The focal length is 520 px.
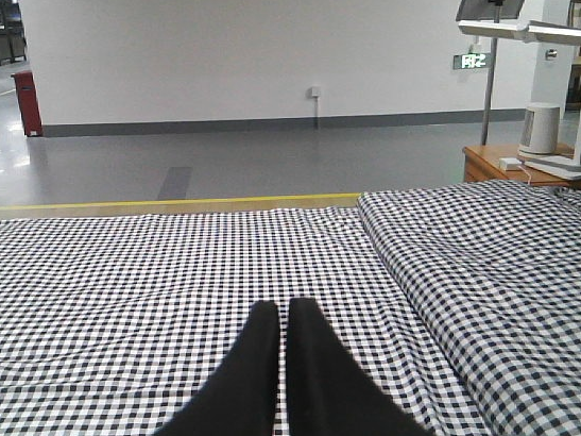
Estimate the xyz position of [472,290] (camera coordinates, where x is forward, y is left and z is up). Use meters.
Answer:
(0.928, -0.316, -0.127)

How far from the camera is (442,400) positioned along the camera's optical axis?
782 mm

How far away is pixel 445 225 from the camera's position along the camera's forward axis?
48.23 inches

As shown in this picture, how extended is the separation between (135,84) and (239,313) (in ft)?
12.450

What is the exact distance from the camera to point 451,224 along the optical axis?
4.001 ft

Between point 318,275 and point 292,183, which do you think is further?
point 292,183

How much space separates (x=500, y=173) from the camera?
1.786 meters

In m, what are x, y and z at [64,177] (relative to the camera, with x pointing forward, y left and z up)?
(3.506, 1.509, 0.273)

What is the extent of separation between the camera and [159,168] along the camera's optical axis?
3.608 m

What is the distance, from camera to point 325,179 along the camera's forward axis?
3351 mm

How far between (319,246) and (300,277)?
158 mm

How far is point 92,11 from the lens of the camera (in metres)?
4.125

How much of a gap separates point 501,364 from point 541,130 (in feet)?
4.536

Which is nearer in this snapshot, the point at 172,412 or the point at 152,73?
the point at 172,412

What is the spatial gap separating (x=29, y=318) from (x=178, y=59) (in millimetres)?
3660

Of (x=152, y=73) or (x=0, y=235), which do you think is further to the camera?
(x=152, y=73)

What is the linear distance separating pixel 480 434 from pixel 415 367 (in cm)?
14.3

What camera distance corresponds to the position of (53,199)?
3.105 meters

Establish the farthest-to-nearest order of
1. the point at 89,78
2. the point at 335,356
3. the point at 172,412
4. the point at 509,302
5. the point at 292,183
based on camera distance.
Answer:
the point at 89,78 > the point at 292,183 > the point at 509,302 > the point at 172,412 > the point at 335,356

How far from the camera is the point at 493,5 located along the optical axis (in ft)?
6.969

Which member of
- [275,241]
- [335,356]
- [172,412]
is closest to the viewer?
[335,356]

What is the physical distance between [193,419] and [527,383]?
28.74 inches

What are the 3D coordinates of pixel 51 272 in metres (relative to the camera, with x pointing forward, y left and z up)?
(1.177, 0.532, -0.122)
